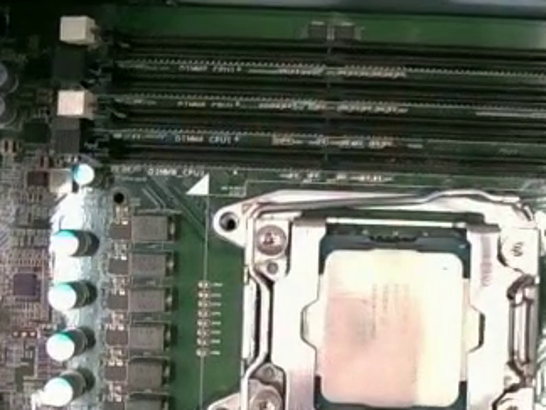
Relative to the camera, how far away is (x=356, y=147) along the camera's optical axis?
0.19 meters

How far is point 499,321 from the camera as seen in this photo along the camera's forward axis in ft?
0.60

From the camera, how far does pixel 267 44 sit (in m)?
0.19

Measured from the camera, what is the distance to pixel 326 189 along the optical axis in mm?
192

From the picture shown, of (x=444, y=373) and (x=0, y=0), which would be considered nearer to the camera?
(x=444, y=373)

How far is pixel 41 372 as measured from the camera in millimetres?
193

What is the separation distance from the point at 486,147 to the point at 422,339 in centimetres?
5.8

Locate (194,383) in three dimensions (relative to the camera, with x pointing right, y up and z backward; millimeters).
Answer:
(-22, -51, -191)

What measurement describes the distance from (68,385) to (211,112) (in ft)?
0.28

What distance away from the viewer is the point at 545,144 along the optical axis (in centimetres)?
18.9

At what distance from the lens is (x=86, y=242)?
19.3 cm

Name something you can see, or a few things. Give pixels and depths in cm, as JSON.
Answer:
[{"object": "cpu cover", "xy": [272, 331], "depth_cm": 18.6}]

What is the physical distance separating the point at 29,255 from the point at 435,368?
0.12 m

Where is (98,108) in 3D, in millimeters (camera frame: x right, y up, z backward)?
(-47, 26, -185)

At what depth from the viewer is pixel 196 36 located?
0.20 metres

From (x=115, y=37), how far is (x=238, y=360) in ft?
0.32
